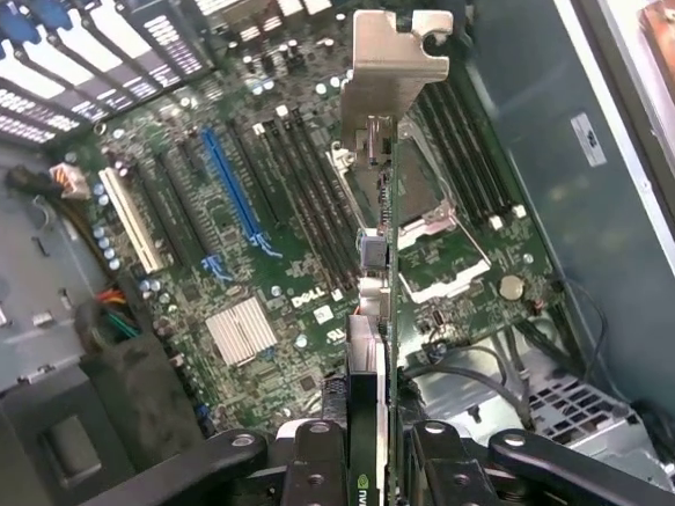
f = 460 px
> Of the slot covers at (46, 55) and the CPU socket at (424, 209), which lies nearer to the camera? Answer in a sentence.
In the comparison between the slot covers at (46, 55) and the CPU socket at (424, 209), the closer to the camera is the slot covers.
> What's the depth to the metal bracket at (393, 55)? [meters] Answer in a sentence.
The metal bracket at (393, 55) appears at a camera distance of 0.114 m.
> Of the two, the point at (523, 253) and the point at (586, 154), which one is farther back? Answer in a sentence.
Comparing the point at (586, 154) and the point at (523, 253), the more distant object is the point at (523, 253).
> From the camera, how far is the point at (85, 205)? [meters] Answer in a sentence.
The range from the camera to the point at (85, 205) is 0.363 m.
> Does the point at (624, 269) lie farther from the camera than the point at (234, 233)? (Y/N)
N
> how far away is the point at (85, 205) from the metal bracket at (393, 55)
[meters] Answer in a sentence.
The metal bracket at (393, 55) and the point at (85, 205) sit about 0.328 m from each other.
